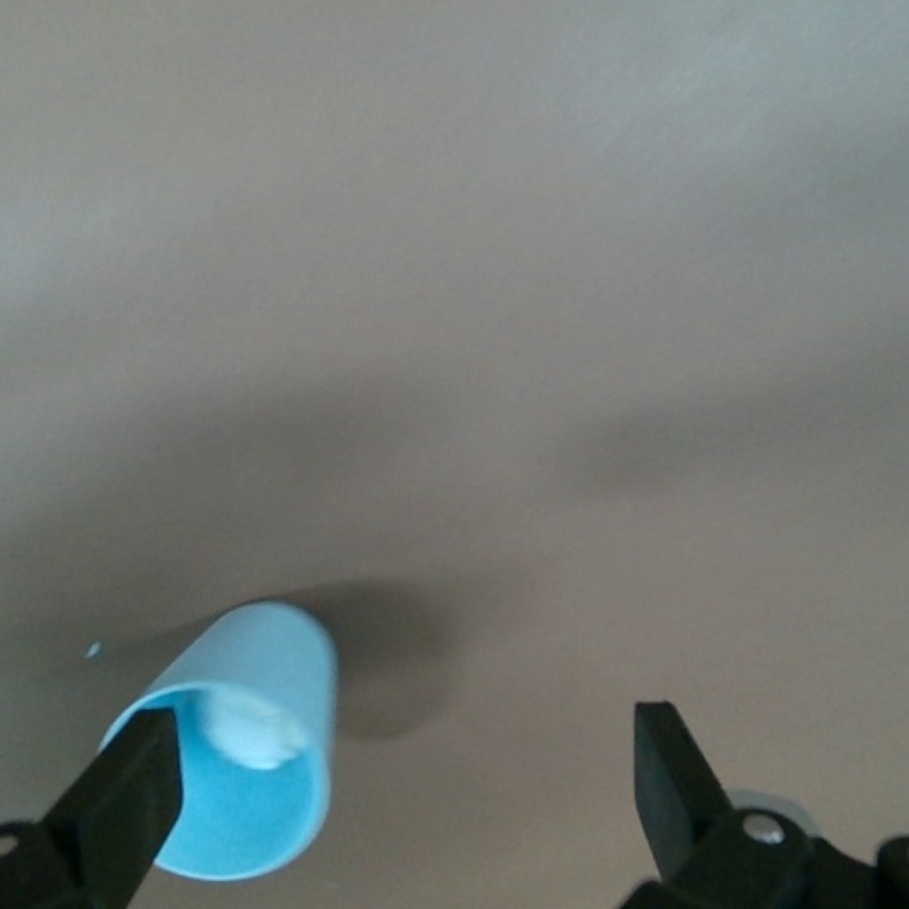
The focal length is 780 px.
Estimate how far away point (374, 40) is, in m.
0.276
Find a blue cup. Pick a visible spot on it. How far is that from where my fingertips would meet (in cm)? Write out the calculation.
Where the fingertips would meet: pixel (411, 714), depth ≈ 16.4 cm
Blue cup: pixel (246, 690), depth ≈ 24.2 cm
Forward = object depth − fingertip depth = 24.2 − 16.4 = 7.8 cm
Right of the fingertips ≈ -5.7 cm
Down from the fingertips ≈ 2.1 cm
Straight-line distance = √(forward² + right² + down²) = √(7.8² + (-5.7)² + 2.1²) = 9.9 cm
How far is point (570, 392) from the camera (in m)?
0.306
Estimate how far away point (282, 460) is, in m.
0.313
